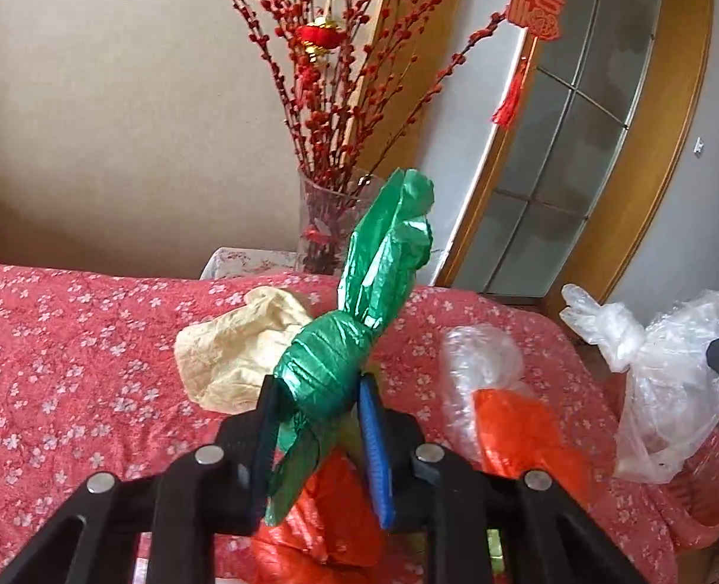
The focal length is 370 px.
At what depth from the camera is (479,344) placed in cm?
25.2

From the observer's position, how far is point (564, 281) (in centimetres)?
164.5

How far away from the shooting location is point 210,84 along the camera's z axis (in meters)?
0.590

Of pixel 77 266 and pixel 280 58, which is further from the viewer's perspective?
pixel 77 266

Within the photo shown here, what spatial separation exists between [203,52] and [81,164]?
1.196ft

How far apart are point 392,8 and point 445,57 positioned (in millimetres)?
162

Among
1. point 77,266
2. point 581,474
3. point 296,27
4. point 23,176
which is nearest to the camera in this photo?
point 581,474

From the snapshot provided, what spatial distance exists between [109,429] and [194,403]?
0.197 ft

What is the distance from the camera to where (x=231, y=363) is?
22.5 centimetres

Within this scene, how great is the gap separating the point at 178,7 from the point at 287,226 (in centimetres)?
56.4

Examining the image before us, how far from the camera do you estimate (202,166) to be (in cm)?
69.5

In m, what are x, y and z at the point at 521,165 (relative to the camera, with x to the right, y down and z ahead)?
(0.638, -0.484, 1.255)

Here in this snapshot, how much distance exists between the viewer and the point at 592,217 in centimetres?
146.7

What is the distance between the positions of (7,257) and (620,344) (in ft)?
3.968

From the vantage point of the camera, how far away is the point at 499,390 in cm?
22.3

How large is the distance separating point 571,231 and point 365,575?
1798 millimetres

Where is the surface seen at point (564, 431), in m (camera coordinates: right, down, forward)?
(0.187, 0.122, 0.273)

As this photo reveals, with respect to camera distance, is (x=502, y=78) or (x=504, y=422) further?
(x=502, y=78)

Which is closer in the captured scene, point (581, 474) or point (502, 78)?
point (581, 474)

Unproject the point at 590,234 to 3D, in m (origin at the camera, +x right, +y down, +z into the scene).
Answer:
(1.122, -0.275, 1.481)

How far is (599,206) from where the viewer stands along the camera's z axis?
4.669ft

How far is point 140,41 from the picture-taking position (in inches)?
18.94

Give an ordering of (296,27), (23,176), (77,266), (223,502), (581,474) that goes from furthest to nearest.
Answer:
(77,266), (23,176), (296,27), (581,474), (223,502)
